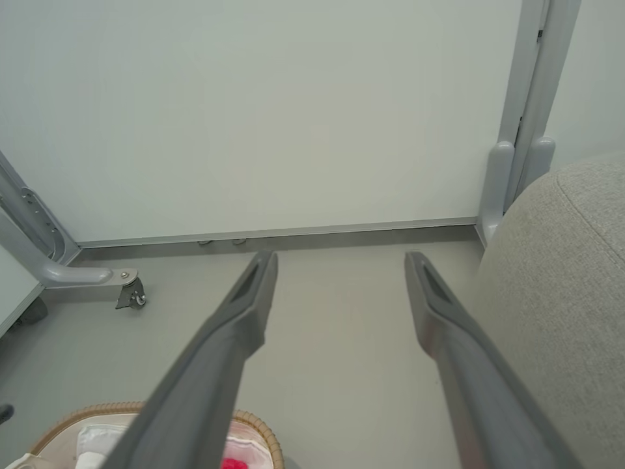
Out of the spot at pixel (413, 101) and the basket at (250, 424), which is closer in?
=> the basket at (250, 424)
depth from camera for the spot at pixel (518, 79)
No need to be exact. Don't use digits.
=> four hundred sixty-eight millimetres
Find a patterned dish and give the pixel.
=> not visible
